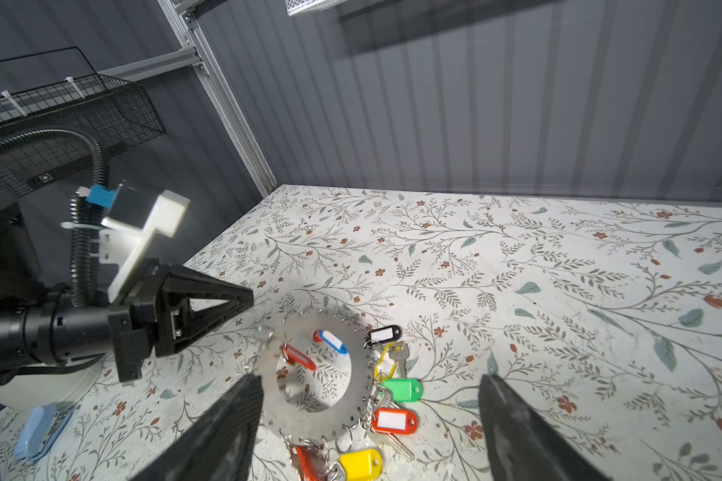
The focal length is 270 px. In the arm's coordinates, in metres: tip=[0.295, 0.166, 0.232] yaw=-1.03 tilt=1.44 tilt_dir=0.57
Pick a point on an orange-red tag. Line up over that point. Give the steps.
Orange-red tag: pixel (391, 421)
Going straight down, the gripper lands: below the image
Offset right in the image ~ -0.028 m
Offset up in the image ~ 0.075 m
Image right, in the arm's axes = (cos(yaw), sin(yaw)) = (cos(-1.03), sin(-1.03)) = (0.515, -0.857)
Image up, in the arm's axes = (-sin(yaw), cos(yaw)) = (0.857, 0.515)
Move = offset right * image right + offset up * image up = -0.028 * (0.515, -0.857) + 0.075 * (0.857, 0.515) = (0.050, 0.063) m
Goal = tip + move = (0.295, 0.166) + (0.050, 0.063) = (0.345, 0.229) m
Length of the move = sqrt(0.050**2 + 0.063**2) = 0.080 m
Lined up before the move (within 0.02 m)? 0.080 >= 0.02, so no
